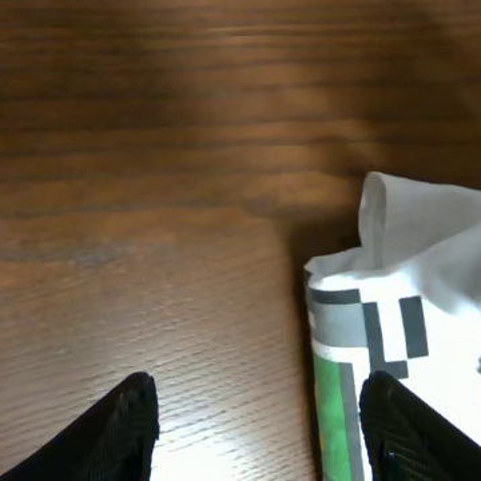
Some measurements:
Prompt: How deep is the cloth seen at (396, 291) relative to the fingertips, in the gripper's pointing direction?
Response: About 8 cm, forward only.

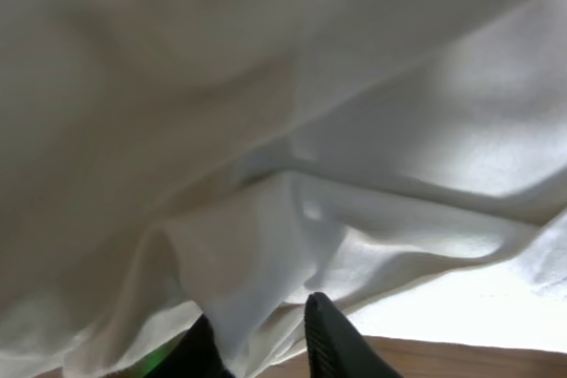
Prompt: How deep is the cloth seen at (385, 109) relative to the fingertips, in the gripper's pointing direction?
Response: About 3 cm, forward only.

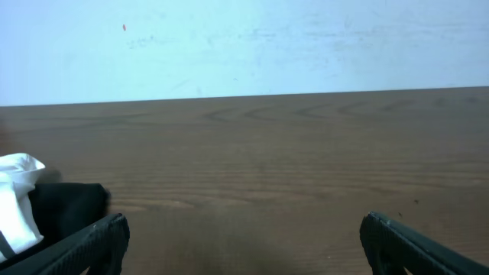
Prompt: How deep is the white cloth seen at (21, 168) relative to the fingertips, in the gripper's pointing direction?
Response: About 18 cm, forward only.

